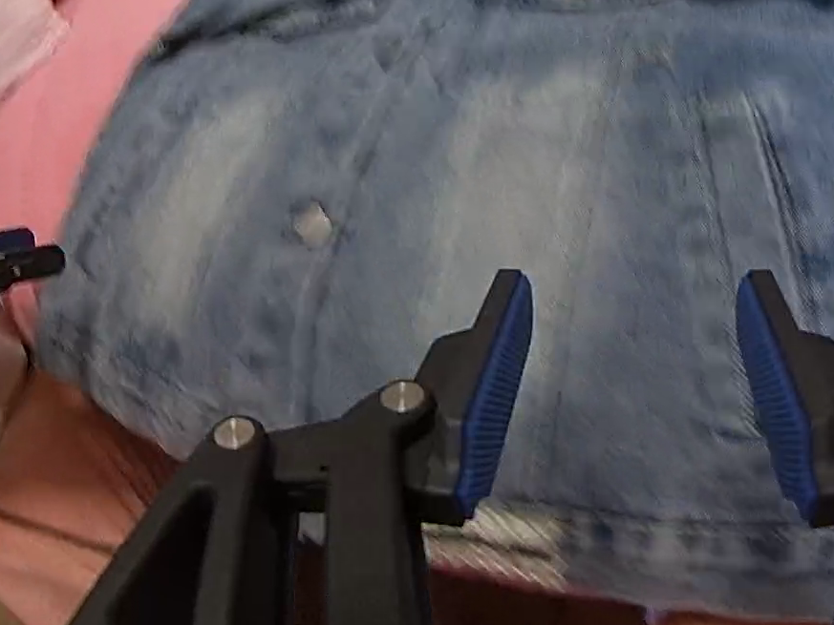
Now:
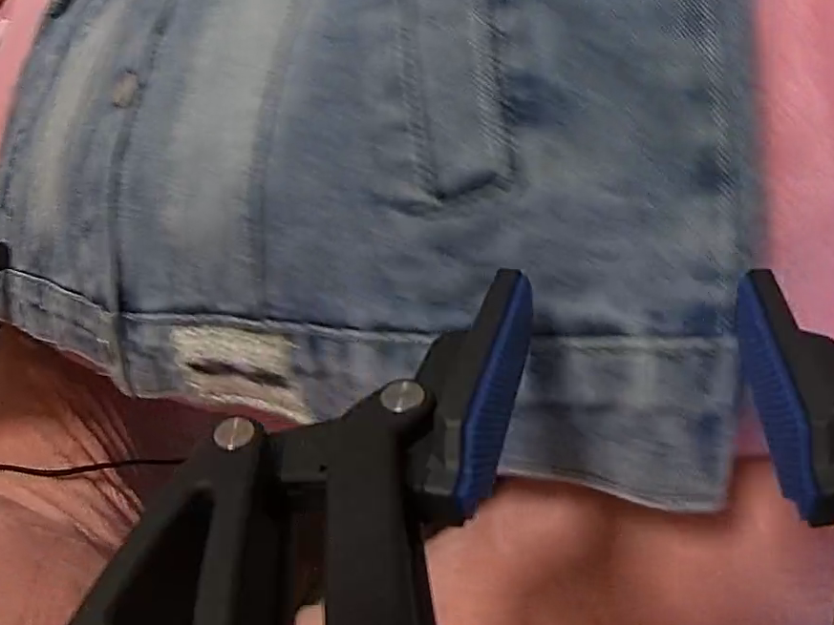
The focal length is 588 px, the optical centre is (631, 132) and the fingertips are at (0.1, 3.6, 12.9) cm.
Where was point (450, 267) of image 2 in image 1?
[767, 482]
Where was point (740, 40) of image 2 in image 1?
out of view
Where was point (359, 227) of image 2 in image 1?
[682, 447]
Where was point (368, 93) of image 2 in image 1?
[687, 334]
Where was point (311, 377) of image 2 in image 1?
[585, 554]
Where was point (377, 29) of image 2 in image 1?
[692, 274]
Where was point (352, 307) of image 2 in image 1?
[665, 508]
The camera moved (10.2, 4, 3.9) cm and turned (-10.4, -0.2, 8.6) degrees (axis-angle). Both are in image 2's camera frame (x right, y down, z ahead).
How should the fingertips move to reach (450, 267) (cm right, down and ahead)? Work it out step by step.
In image 1: (767, 482)
Lens distortion: too large to triangulate
Depth ≈ 13.6 cm
Right of the camera ≈ -4.4 cm
Down from the camera ≈ 3.3 cm
Offset = (right, down, depth) - fingertips = (-4.4, 3.3, 13.6) - (0.1, 3.6, 12.9) = (-4.5, -0.3, 0.7) cm
Between the fingers? maybe
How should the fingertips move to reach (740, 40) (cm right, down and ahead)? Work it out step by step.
In image 1: out of view, so can't triangulate
Depth ≈ 13.7 cm
Right of the camera = (x - centre x) × depth / focal length = (740 - 631) × 13.7 / 588 = 2.5 cm
Down from the camera = (y - centre y) × depth / focal length = (40 - 132) × 13.7 / 588 = -2.1 cm
Offset = (right, down, depth) - fingertips = (2.5, -2.1, 13.7) - (0.1, 3.6, 12.9) = (2.4, -5.7, 0.8) cm
Between the fingers? no
